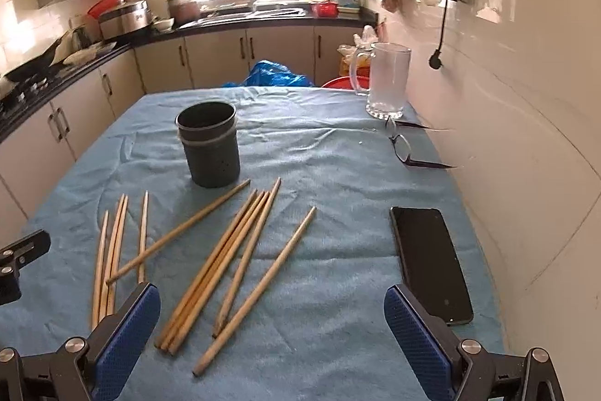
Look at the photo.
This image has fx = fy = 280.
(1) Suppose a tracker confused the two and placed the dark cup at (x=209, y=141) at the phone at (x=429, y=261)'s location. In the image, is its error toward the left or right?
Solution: Right
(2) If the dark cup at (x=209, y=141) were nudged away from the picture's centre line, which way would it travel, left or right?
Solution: Left
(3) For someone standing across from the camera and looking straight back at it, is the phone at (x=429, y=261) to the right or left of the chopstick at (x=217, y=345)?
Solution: Left
